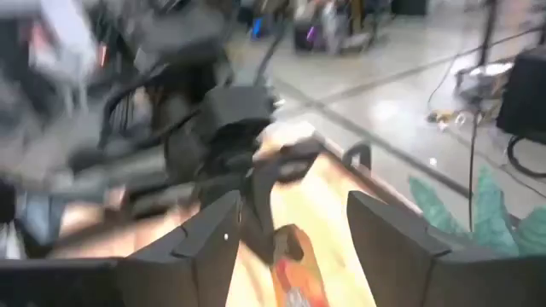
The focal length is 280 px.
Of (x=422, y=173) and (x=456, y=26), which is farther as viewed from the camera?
(x=456, y=26)

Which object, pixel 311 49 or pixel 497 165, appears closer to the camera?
pixel 497 165

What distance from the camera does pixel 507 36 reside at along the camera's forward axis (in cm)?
311.7

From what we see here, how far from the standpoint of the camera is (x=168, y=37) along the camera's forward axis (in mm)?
228

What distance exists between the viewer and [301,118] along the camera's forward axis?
2906mm

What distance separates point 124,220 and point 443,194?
1.725 meters

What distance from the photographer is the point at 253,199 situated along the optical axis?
0.765 feet

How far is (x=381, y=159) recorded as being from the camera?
2.067 metres

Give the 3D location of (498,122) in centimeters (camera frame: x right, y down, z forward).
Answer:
(170.0, -24.8, 203.7)

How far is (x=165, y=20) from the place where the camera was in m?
0.241

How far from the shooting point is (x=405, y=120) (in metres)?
2.486

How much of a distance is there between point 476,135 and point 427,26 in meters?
3.899

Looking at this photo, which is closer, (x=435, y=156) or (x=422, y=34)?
(x=435, y=156)

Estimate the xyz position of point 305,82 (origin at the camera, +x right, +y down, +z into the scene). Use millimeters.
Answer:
(489, -1019, 3840)

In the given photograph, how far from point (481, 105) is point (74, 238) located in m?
3.006

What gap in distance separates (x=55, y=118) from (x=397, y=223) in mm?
4167

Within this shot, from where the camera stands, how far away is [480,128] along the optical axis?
2.168m

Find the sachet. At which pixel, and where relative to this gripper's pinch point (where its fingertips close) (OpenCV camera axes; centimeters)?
(293, 275), offset (0.6, 6.7, 8.7)
